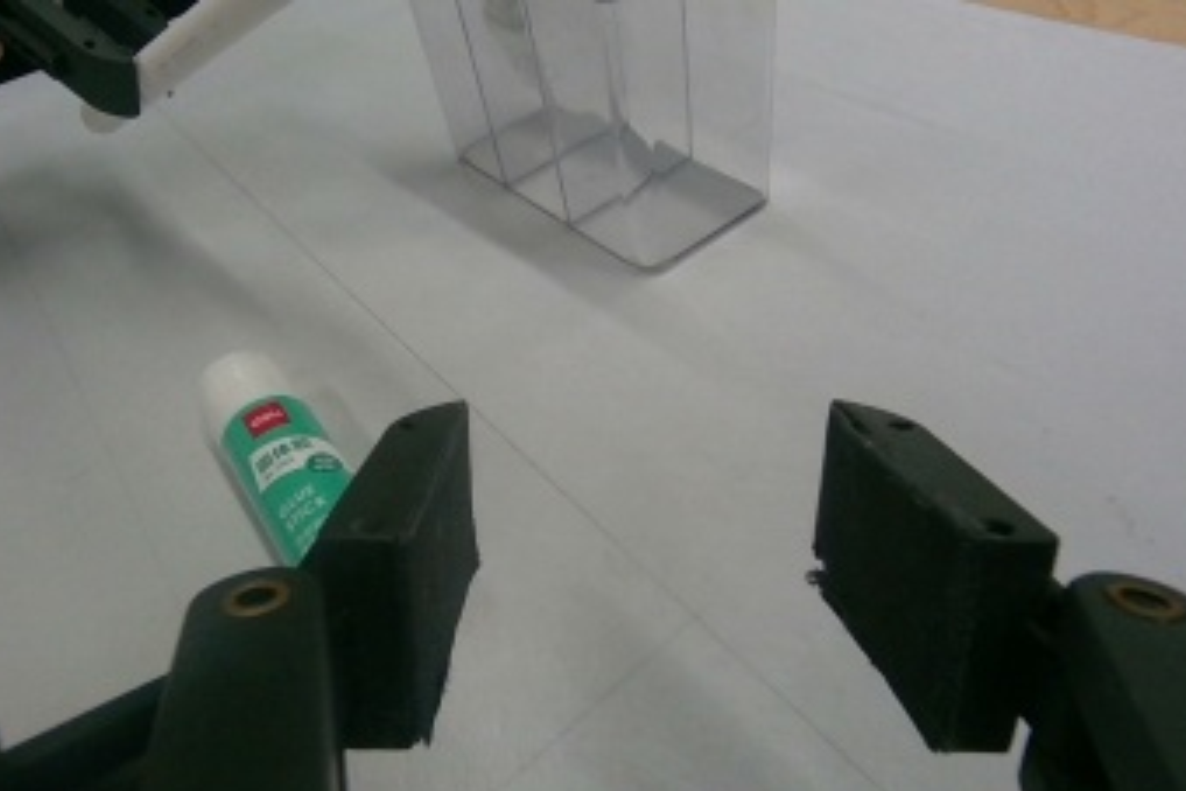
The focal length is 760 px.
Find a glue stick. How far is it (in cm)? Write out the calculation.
Pixel: (267, 435)
Endpoints: (235, 475), (320, 426)
Span in the image = √((320 - 235)² + (475 - 426)²) = 98 px
Actual span ≈ 2.3 cm
Depth = focal length × actual span / span in the image = 760 × 2.3 / 98 = 17.8 cm
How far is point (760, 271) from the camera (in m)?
0.24
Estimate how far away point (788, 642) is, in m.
0.16
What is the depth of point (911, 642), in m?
0.08
